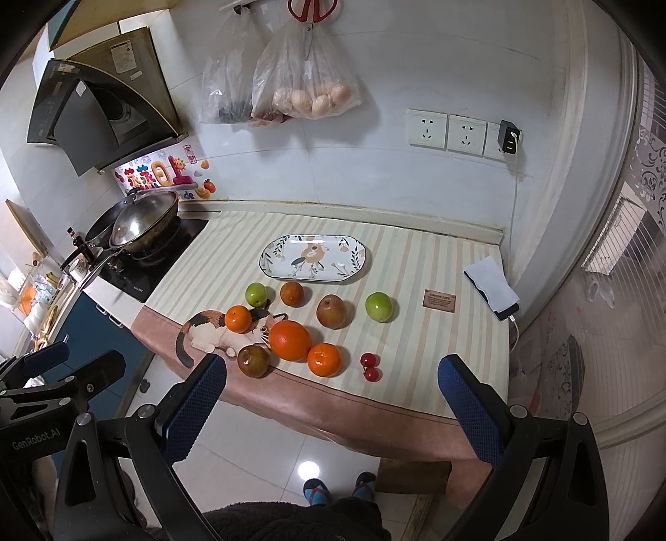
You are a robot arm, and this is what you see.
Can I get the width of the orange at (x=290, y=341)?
3.2 in or so.
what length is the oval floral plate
10.9 in or so.
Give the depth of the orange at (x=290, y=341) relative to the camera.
That's 18.3 in.
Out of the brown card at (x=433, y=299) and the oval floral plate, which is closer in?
The brown card, by the look of it.
